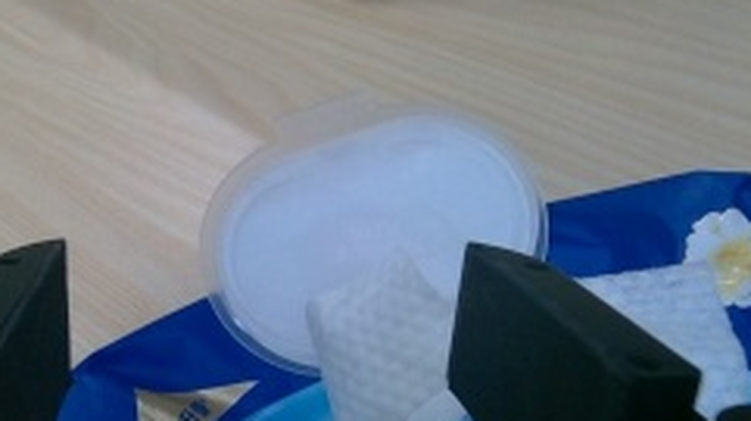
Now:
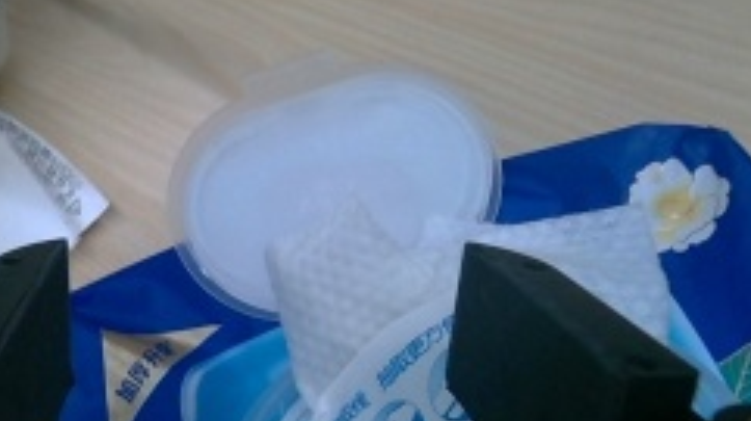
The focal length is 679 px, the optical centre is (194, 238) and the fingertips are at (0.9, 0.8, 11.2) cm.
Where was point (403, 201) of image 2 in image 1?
[447, 251]
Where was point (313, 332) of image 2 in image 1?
[359, 394]
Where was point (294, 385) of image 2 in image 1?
out of view
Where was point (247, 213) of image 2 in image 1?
[284, 262]
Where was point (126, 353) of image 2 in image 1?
[161, 415]
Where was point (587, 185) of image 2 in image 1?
[642, 237]
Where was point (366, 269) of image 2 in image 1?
[416, 331]
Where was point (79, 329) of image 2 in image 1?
[112, 386]
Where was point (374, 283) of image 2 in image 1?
[425, 345]
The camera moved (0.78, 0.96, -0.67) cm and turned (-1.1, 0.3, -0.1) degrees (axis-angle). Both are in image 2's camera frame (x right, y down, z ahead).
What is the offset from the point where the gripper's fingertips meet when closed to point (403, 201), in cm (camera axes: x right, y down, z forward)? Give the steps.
Same point in image 1: (447, 251)
Lens distortion: small
With the camera's turn undone = (447, 251) rotated by (1.1, -0.3, 0.1) degrees = (443, 238)
Parallax in x = 443 - 403 = 40 px
Pixels from centre = 443 - 194 = 249 px
Depth = (focal length * move right - pixels from centre * move ahead) / parallax = (679 * 0.78 - 249 * (-0.67)) / 40 = (529.62 - (-166.83)) / 40 = 696.45 / 40 = 17.4 cm
Right of the camera = (x - centre x) * depth / focal length = (403 - 194) * 17.4 / 679 = 5.4 cm
Down from the camera = (y - centre y) * depth / focal length = (201 - 238) * 17.4 / 679 = -0.9 cm
Offset = (right, down, depth) - fingertips = (5.4, -0.9, 17.4) - (0.9, 0.8, 11.2) = (4.5, -1.7, 6.2) cm
Between the fingers? no
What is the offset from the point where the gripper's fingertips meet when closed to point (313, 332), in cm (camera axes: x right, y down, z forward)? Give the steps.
Same point in image 1: (359, 394)
Lens distortion: small
With the camera's turn undone = (359, 394) rotated by (1.1, -0.3, 0.1) degrees = (354, 380)
Parallax in y = 380 - 332 = 48 px
Pixels from centre = 380 - 238 = 142 px
Depth = (focal length * move down - pixels from centre * move ahead) / parallax = (679 * 0.96 - 142 * (-0.67)) / 48 = (651.84 - (-95.14)) / 48 = 746.98 / 48 = 15.6 cm
Right of the camera = (x - centre x) * depth / focal length = (313 - 194) * 15.6 / 679 = 2.7 cm
Down from the camera = (y - centre y) * depth / focal length = (332 - 238) * 15.6 / 679 = 2.2 cm
Offset = (right, down, depth) - fingertips = (2.7, 2.2, 15.6) - (0.9, 0.8, 11.2) = (1.8, 1.4, 4.4) cm
Between the fingers? no
